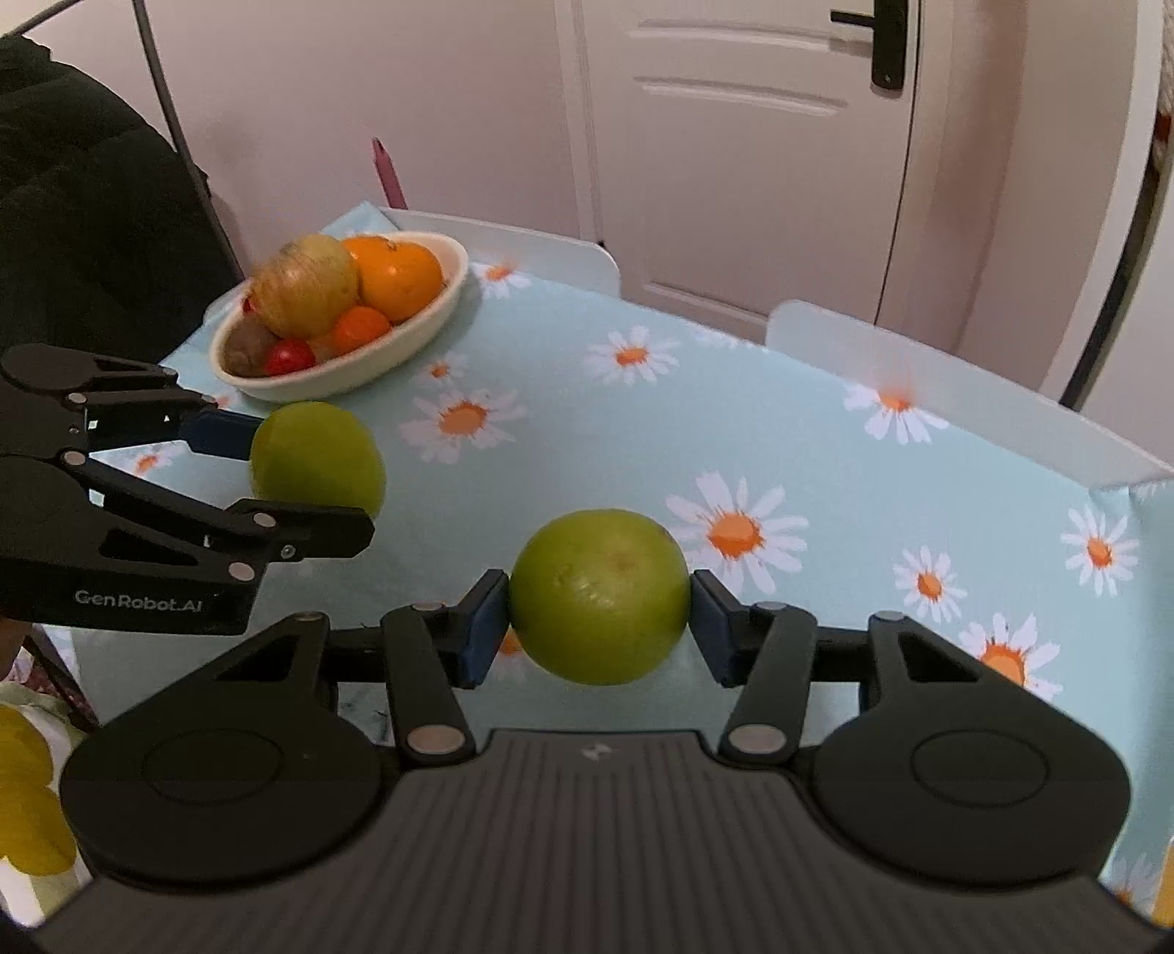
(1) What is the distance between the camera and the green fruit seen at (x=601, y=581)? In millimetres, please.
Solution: About 121 millimetres.
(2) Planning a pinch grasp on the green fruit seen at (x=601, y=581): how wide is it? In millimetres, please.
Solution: About 43 millimetres.
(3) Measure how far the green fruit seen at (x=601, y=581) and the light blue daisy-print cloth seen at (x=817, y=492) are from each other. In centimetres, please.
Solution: About 15.3 centimetres.
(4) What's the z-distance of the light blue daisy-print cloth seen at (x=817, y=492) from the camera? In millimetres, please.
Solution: About 237 millimetres.
